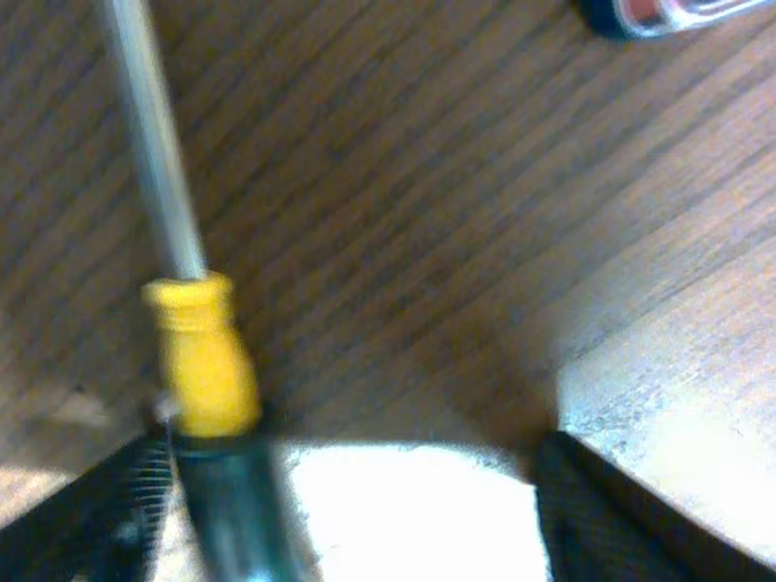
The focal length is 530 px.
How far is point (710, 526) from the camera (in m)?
0.101
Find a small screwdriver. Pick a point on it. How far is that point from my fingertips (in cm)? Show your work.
Where the fingertips would meet: pixel (330, 481), depth ≈ 9.5 cm
Small screwdriver: pixel (223, 455), depth ≈ 8.7 cm
Forward = object depth − fingertip depth = 8.7 − 9.5 = -0.8 cm
Right of the fingertips ≈ -1.8 cm
Down from the fingertips ≈ -0.7 cm
Total distance = √(forward² + right² + down²) = √((-0.8)² + (-1.8)² + (-0.7)²) = 2.1 cm
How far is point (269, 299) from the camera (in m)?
0.086
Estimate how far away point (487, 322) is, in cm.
8.7
